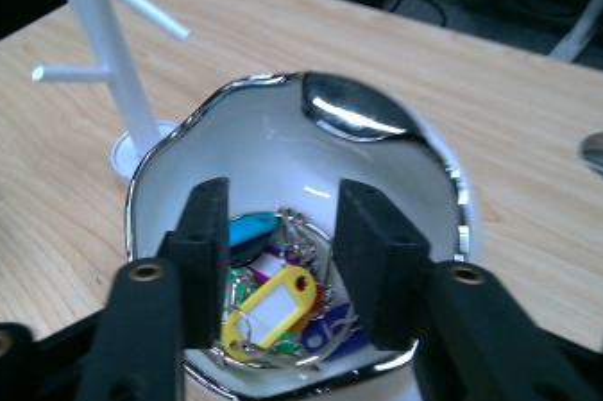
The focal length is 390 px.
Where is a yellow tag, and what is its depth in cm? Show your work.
Pixel: (276, 305)
Edge pixels: (226, 351), (312, 275)
Size in the image = √((312 - 226)² + (351 - 275)²) = 115 px
Actual size ≈ 4.8 cm
Depth = focal length · actual size / size in the image = 390 · 4.8 / 115 = 16.3 cm
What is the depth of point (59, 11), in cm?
45.6
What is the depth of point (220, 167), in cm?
19.6
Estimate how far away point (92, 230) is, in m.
0.259
